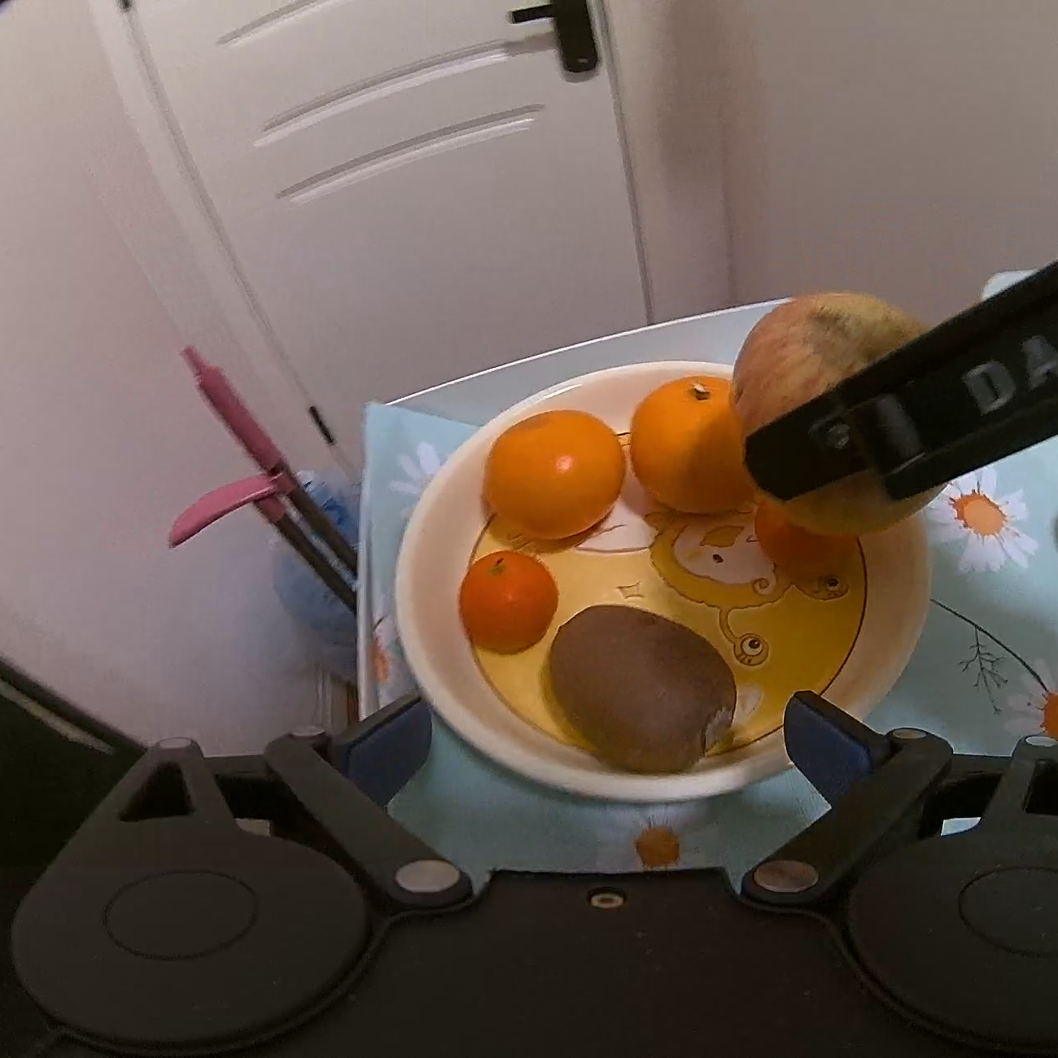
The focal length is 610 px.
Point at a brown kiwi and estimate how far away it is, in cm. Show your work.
Location: (640, 684)
Endpoints: (585, 737), (692, 630)
Size in the image = sqrt((692 - 585)**2 + (737 - 630)**2) = 151 px
Real size ~ 4.7 cm
Depth = focal length * real size / size in the image = 610 * 4.7 / 151 = 19.0 cm
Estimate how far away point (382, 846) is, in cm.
6.6
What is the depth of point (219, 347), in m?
0.908
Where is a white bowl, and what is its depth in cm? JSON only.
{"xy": [445, 526], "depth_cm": 24.9}
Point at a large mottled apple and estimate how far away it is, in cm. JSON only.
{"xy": [816, 339], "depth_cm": 13.8}
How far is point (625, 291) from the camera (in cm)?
117.2
